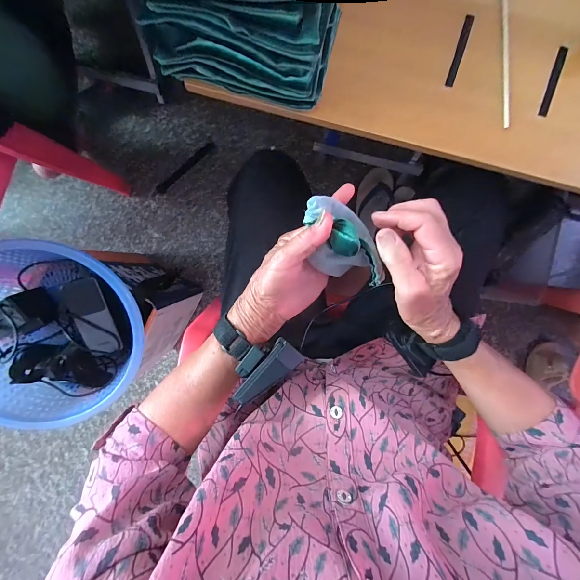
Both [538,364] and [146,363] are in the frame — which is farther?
[538,364]

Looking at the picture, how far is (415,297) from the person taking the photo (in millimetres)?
259

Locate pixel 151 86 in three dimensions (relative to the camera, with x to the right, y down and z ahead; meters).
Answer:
(-0.354, -0.522, 0.746)

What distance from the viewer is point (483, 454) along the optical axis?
1.256ft

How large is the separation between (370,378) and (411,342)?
8.2cm

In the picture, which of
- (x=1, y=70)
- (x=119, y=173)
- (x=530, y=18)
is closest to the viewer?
(x=530, y=18)

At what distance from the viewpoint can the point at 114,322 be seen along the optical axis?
0.487m

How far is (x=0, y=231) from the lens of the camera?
31.63 inches

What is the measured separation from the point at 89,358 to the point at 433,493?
525mm

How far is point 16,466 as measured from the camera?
85.8cm

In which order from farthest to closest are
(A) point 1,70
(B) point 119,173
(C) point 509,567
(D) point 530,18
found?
1. (B) point 119,173
2. (A) point 1,70
3. (D) point 530,18
4. (C) point 509,567

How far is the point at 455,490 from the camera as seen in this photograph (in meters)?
0.275

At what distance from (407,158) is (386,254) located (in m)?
0.596

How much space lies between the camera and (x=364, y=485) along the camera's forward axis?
26.5 centimetres

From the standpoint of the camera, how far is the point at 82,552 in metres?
0.195

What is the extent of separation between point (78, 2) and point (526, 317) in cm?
137.0

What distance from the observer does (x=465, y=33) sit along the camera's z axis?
0.319m

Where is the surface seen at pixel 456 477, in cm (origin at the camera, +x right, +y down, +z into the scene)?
(16.3, 18.3, 28.3)

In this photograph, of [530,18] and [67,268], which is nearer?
[530,18]

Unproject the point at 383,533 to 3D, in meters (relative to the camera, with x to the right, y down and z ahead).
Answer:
(0.069, 0.178, 0.212)

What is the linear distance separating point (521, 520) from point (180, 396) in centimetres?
30.2

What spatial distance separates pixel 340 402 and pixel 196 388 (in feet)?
0.508

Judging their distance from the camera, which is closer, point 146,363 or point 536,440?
point 536,440
